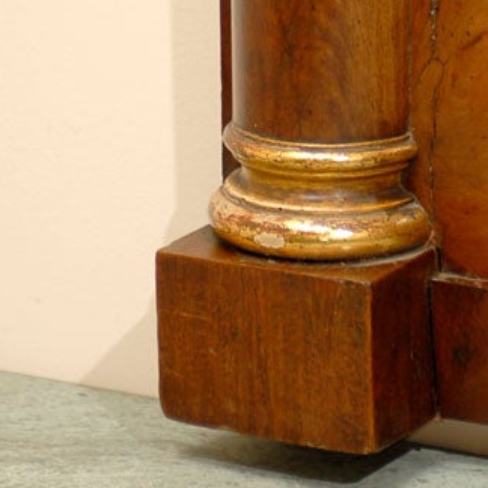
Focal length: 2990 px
Let me know the depth of the gold gilt accent.
A) 104 centimetres
B) 210 centimetres
A
Let me know the depth of the point at (57, 365).
A) 246 centimetres
B) 119 centimetres
B
Let me know the depth of the point at (305, 359).
A) 103 centimetres
B) 12 centimetres
C) 24 centimetres
D) 50 centimetres
A
Let me know the depth of the small wooden foot.
A) 65 centimetres
B) 103 centimetres
B
